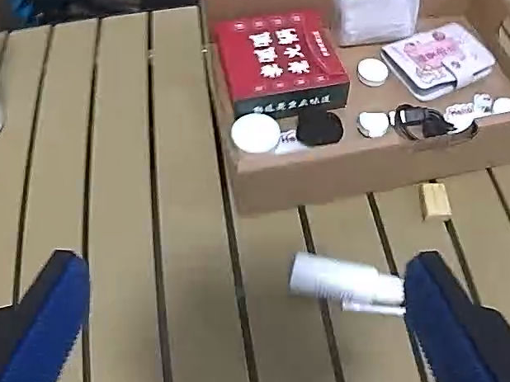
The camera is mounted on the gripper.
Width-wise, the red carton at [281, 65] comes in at 105 mm.
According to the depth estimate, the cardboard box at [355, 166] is 359 mm from the camera.
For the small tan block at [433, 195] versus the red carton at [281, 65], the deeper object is the red carton.
